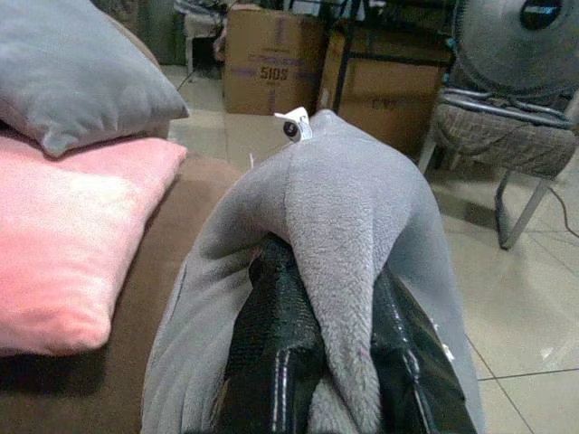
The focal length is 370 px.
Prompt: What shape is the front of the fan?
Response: Round

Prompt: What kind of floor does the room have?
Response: Shiny, pale tiles

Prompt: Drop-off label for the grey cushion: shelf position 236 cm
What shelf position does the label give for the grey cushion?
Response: The label gives a shelf position of 236 cm.

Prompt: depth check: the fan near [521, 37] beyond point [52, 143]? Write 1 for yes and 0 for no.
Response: 1

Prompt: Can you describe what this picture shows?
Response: A black gripper is holding up a soft grey cushion or cloth beside a brown seat with pink and grey pillows, with cardboard boxes, a chair and a fan in the background.

